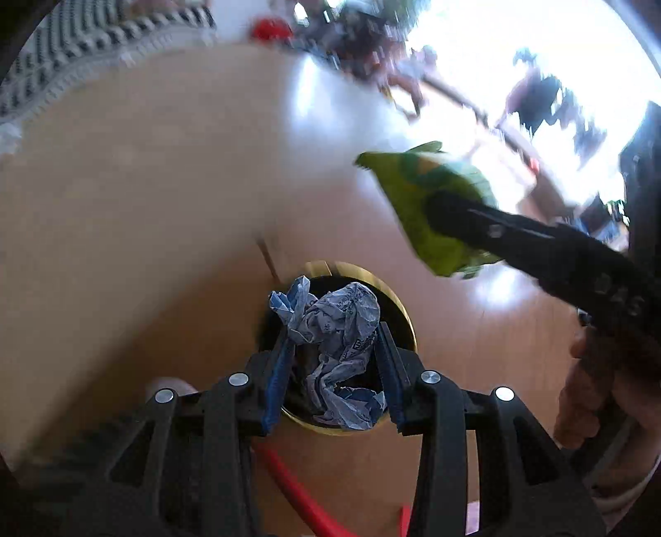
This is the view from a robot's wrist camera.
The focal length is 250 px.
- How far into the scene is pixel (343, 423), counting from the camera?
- 8.8 cm
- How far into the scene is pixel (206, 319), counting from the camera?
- 12.1 cm
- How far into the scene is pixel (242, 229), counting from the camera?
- 15.3 cm
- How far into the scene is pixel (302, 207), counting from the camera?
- 17.5 cm
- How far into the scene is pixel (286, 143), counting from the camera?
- 20.6 cm
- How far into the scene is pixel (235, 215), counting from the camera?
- 15.5 cm
